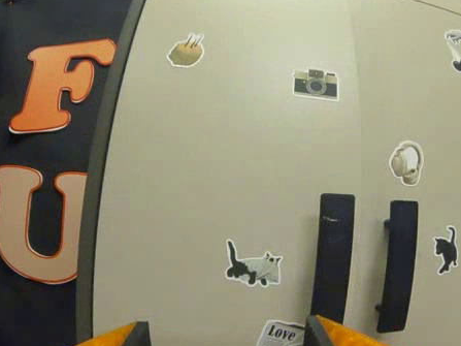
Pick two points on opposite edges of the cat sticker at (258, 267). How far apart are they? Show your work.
Real span ≈ 4.8 cm
Opposite edges: (229, 259), (280, 274)
Apparent span = √((280 - 229)² + (274 - 259)²) = 53 px
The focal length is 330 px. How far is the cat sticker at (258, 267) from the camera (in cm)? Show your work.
Depth = focal length · real span / apparent span = 330 · 4.8 / 53 = 29.9 cm
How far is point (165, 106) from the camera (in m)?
0.319
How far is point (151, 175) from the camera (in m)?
0.304
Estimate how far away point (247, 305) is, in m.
0.277
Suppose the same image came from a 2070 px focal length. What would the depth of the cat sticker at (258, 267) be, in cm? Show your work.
Depth = focal length · real span / apparent span = 2070 · 4.8 / 53 = 187.5 cm
